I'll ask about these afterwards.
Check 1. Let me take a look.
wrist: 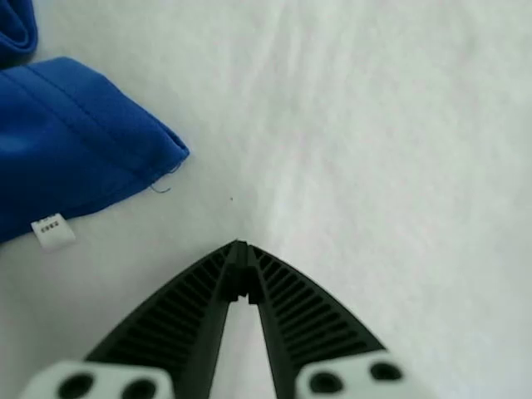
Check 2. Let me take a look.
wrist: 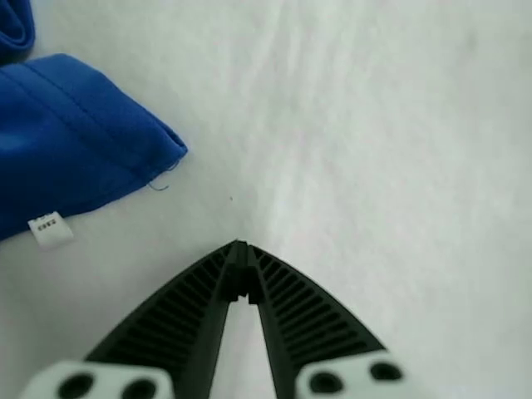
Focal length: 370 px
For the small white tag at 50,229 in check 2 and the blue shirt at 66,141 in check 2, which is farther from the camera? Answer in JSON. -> {"estimate": "small white tag"}
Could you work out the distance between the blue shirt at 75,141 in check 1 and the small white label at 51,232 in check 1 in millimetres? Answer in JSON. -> {"estimate_mm": 50}
